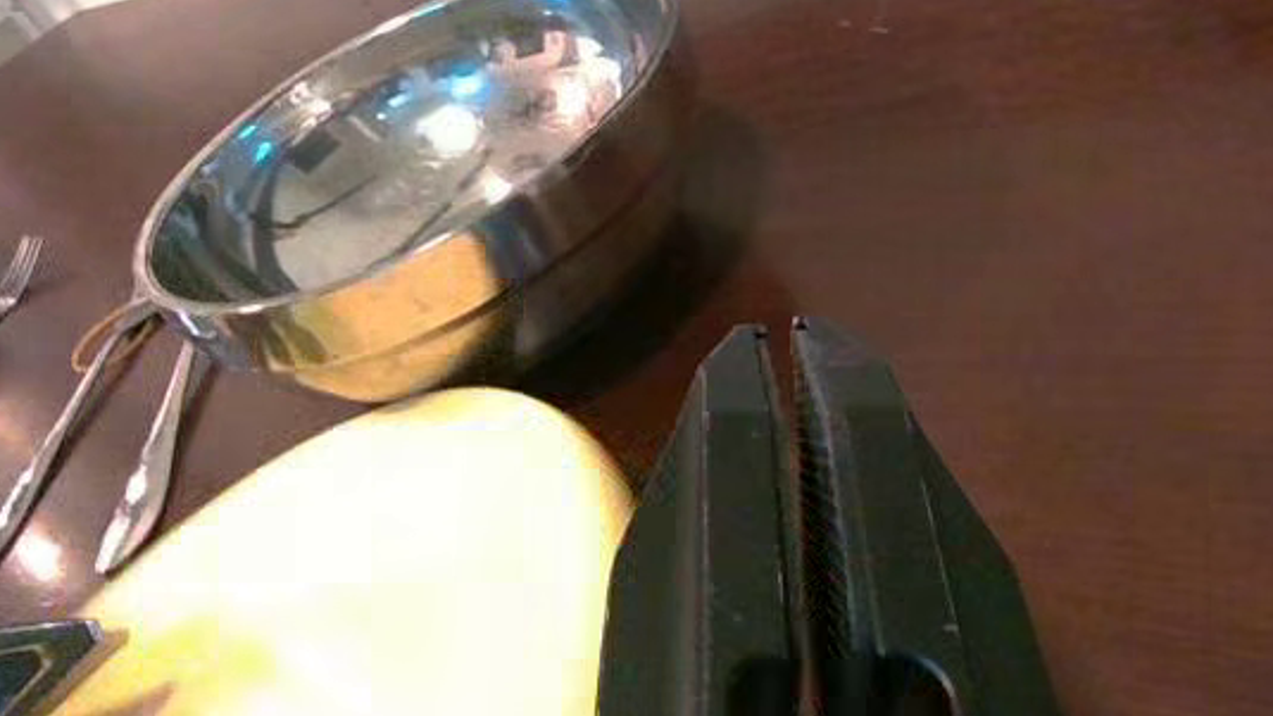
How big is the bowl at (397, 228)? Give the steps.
Actual size ≈ 14.8 cm
Edge pixels: (209, 354), (672, 45)
Size in the image = √((672 - 209)² + (354 - 45)²) = 557 px
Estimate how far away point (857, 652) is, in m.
0.065
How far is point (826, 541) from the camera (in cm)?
7.3
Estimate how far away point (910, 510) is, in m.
0.072
